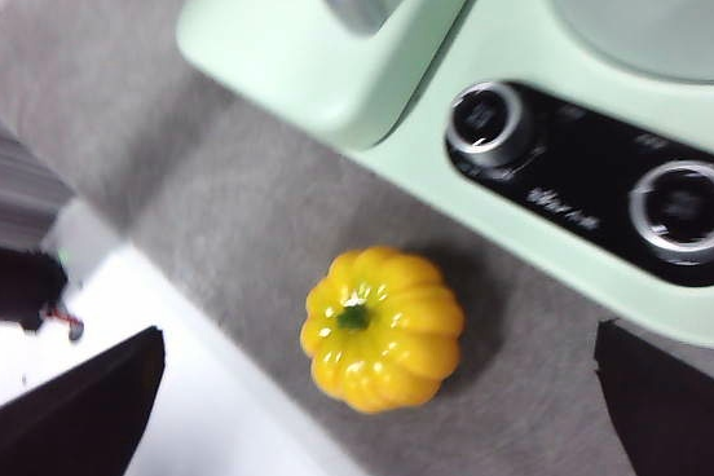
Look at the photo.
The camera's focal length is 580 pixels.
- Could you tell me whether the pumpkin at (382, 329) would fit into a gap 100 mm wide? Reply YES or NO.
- YES.
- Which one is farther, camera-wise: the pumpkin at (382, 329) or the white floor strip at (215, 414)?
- The white floor strip.
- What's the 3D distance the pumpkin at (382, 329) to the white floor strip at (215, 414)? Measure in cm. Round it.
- About 17 cm.
